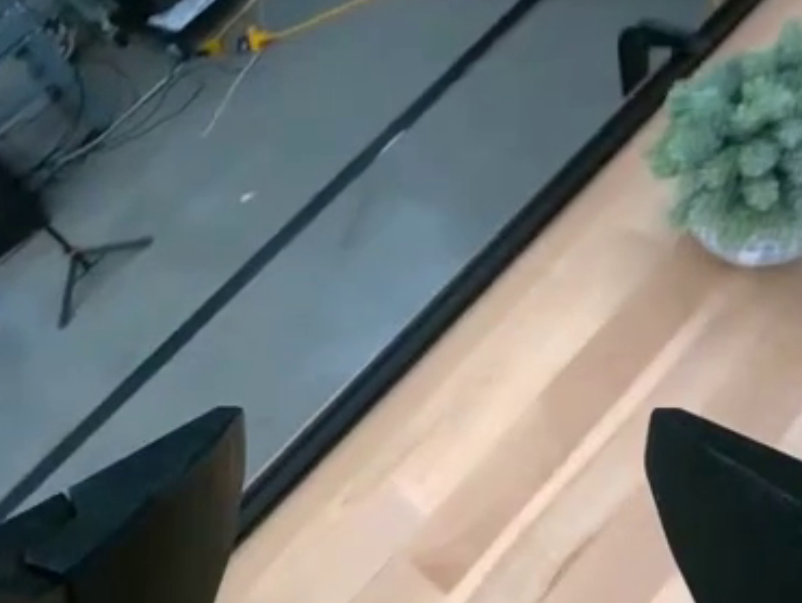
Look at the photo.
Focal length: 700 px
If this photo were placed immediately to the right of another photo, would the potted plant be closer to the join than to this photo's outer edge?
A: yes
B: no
B
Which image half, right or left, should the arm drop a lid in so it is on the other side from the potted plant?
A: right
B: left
B
